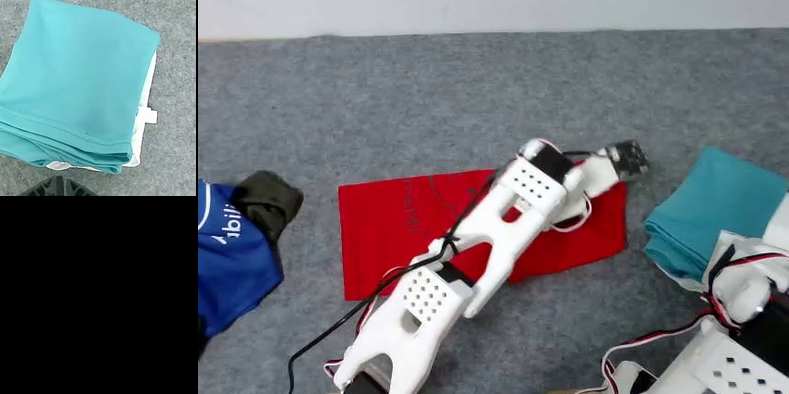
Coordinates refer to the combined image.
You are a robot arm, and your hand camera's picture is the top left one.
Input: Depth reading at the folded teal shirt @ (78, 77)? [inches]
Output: Approximately 11.6 in.
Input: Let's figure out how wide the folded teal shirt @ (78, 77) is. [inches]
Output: Approximately 6.3 in.
